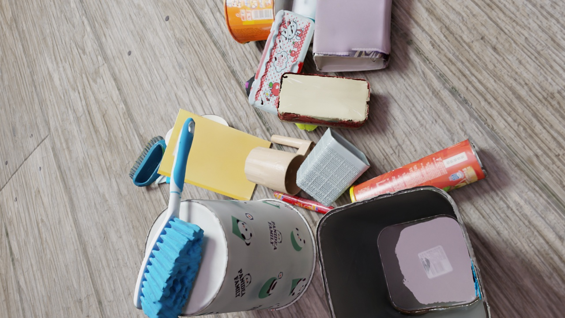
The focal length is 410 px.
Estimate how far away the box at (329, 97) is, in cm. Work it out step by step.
Edges: (278, 96), (369, 104)
Actual span across the line of sight ~ 17.0 cm
Span in the image = sqrt((369 - 278)**2 + (104 - 96)**2) = 91 px
Depth = focal length * actual span / span in the image = 410 * 17.0 / 91 = 76.6 cm
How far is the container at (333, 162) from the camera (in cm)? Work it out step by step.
Edges: (352, 143), (311, 196)
Actual span across the line of sight ~ 12.4 cm
Span in the image = sqrt((352 - 311)**2 + (196 - 143)**2) = 67 px
Depth = focal length * actual span / span in the image = 410 * 12.4 / 67 = 75.9 cm
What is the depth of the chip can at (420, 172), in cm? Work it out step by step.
Edges: (352, 202), (476, 152)
Actual span across the line of sight ~ 22.6 cm
Span in the image = sqrt((476 - 352)**2 + (202 - 152)**2) = 134 px
Depth = focal length * actual span / span in the image = 410 * 22.6 / 134 = 69.1 cm
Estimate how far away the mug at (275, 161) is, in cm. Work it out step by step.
Edges: (244, 171), (300, 189)
Actual span across the line of sight ~ 12.2 cm
Span in the image = sqrt((300 - 244)**2 + (189 - 171)**2) = 59 px
Depth = focal length * actual span / span in the image = 410 * 12.2 / 59 = 84.8 cm
